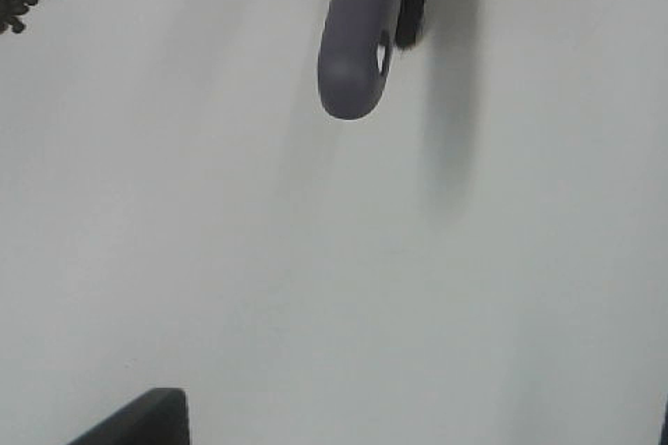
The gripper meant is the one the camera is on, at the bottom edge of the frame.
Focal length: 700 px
For alignment with the brush handle, how should the TCP move across and up or down in its own frame in cm? Round it. Use signs: + is right and up.
Answer: [-2, +6]
How far forward must the end effector still travel before its fingertips come level with the brush handle in cm? Round it.
Answer: 20
